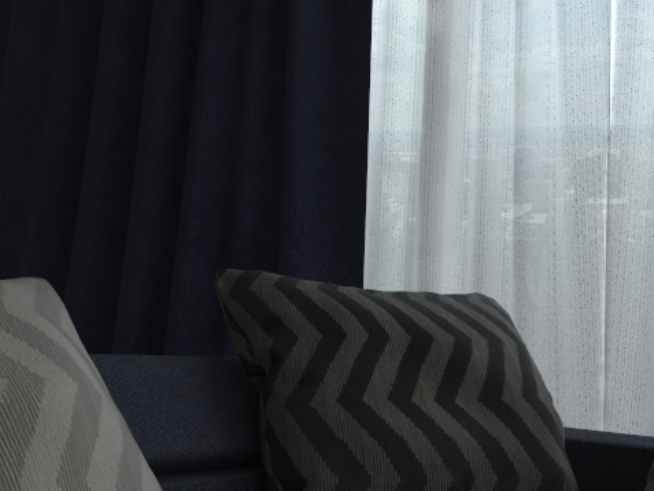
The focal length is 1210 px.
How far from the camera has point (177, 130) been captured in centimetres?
335

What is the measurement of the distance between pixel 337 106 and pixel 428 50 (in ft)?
0.92

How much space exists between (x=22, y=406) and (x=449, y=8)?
208cm

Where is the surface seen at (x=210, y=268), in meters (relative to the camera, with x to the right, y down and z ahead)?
(-0.31, 0.06, 3.24)

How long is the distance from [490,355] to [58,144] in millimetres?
1895

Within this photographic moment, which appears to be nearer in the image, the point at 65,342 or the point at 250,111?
the point at 65,342

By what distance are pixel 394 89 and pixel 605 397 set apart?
909 mm

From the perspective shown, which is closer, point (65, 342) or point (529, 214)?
point (65, 342)

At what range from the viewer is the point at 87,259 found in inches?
134

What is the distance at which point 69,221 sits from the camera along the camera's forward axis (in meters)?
3.53

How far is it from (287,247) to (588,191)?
2.52 feet

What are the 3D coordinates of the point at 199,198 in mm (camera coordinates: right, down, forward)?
(-340, -126, 3228)

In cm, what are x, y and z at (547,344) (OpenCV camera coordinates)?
(50, 22, 283)

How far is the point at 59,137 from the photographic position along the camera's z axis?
3.52m

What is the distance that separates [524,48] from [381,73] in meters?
0.40

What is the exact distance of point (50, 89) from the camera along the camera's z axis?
3.58 m

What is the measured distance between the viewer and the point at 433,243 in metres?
2.96

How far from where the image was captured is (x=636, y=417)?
273cm

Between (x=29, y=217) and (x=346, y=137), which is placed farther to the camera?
(x=29, y=217)

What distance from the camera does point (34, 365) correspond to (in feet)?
3.98

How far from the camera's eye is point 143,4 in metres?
3.48

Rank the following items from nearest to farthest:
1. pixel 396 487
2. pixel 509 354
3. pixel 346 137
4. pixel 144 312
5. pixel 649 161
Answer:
pixel 396 487 → pixel 509 354 → pixel 649 161 → pixel 346 137 → pixel 144 312

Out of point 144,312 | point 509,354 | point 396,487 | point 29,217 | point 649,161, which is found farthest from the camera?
point 29,217
